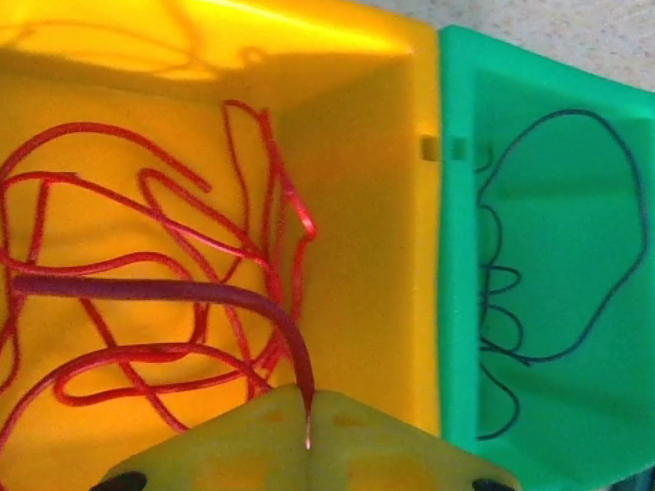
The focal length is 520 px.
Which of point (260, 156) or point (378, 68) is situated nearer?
point (378, 68)

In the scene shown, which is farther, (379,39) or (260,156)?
(260,156)

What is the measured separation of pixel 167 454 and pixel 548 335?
21.6 centimetres

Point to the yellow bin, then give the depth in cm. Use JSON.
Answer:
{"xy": [354, 244], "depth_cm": 16.0}

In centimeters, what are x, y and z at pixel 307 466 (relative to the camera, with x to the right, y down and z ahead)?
(-0.3, 2.8, 6.7)

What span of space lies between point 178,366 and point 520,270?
6.53 inches

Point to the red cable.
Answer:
(140, 291)

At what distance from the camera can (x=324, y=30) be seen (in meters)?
0.124

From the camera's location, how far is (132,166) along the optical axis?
0.548ft

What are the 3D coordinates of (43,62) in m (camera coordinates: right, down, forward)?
(-0.075, -0.049, 0.131)

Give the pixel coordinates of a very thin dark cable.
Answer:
(642,204)

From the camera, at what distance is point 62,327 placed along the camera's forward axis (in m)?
0.156

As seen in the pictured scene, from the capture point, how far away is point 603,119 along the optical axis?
0.206 m

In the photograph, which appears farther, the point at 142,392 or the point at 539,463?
the point at 539,463

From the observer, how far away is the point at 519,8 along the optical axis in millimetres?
282

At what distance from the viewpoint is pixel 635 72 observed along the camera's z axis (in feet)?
1.136

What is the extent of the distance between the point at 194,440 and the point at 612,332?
0.204 meters

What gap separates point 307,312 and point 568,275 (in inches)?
5.02

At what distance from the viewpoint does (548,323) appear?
0.245 meters

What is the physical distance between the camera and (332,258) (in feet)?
0.550
